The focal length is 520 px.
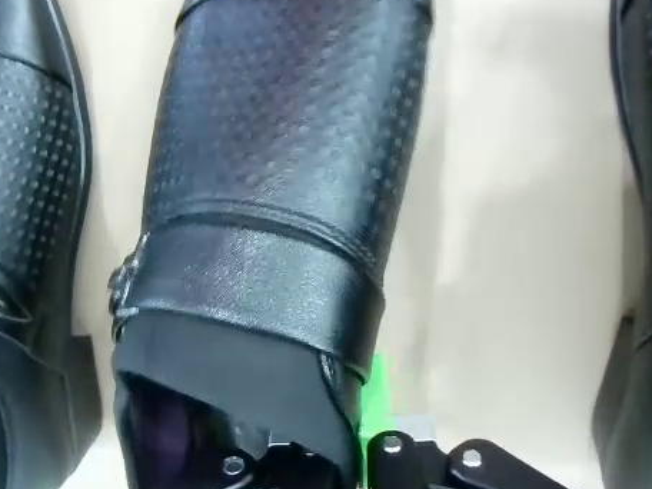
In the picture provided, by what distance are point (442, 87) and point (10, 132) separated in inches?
6.30

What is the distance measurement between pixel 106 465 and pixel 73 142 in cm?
17.8

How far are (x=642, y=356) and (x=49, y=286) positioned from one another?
0.215 metres

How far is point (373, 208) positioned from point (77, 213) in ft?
0.454

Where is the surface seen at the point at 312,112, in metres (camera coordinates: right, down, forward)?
(-0.004, -0.033, 0.128)

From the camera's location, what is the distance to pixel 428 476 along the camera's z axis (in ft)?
0.315

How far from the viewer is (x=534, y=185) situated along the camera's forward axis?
176mm

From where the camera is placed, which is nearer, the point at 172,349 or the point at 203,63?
the point at 172,349

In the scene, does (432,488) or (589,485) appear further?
(589,485)

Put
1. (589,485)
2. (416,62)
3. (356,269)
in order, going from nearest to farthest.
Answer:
(356,269) → (416,62) → (589,485)

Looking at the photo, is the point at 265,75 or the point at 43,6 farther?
the point at 43,6

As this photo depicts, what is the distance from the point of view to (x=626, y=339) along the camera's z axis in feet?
0.591

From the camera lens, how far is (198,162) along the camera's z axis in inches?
4.91

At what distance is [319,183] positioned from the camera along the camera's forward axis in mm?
119

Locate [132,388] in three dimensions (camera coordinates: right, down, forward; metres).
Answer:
(-0.047, 0.034, 0.116)

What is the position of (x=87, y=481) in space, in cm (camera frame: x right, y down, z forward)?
(-14.2, 14.0, 26.4)

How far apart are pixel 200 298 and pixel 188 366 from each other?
0.015 metres

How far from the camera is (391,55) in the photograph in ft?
0.446

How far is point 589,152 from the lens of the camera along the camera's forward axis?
0.169m

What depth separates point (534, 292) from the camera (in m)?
0.187

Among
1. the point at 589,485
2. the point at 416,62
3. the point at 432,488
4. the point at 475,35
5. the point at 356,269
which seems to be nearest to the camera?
the point at 432,488

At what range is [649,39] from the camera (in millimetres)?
126

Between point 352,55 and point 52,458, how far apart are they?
0.211 meters
